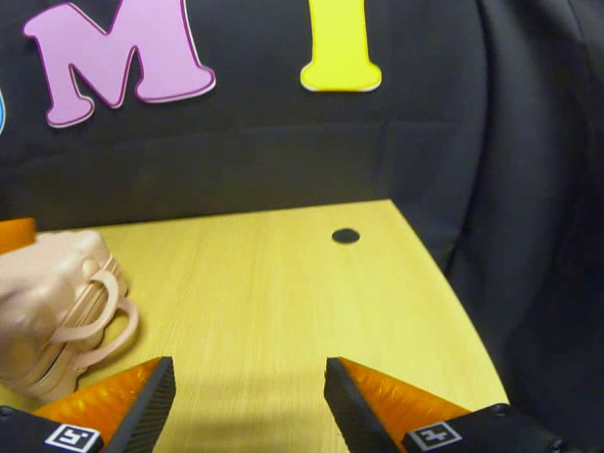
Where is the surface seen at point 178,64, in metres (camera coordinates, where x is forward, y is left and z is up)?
(0.459, 0.204, 0.333)

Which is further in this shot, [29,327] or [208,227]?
[208,227]

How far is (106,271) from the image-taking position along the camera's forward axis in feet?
1.276

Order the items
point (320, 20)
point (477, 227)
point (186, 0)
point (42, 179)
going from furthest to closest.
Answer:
1. point (477, 227)
2. point (42, 179)
3. point (320, 20)
4. point (186, 0)

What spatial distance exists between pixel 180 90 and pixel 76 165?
30.4 centimetres

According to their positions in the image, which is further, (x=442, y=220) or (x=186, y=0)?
(x=442, y=220)

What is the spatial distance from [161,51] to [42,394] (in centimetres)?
63.2

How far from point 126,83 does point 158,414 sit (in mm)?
588

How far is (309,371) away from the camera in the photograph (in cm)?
34.8

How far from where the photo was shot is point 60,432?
0.049 metres

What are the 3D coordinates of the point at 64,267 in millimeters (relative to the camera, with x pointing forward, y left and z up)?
(327, 312, -64)

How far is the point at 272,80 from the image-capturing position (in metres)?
0.526

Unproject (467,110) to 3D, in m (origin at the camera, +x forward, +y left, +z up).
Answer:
(0.627, -0.408, 0.305)

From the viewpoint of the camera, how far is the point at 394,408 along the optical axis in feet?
0.313

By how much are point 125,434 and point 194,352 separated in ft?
1.116

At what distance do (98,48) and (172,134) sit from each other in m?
0.253

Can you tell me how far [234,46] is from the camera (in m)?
0.469

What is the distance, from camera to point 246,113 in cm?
55.6

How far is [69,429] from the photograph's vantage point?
53 millimetres

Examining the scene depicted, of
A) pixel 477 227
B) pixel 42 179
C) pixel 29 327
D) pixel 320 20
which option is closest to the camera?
pixel 29 327

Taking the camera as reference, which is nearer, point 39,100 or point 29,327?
point 29,327

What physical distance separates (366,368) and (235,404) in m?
0.254

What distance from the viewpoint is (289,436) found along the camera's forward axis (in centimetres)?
26.3
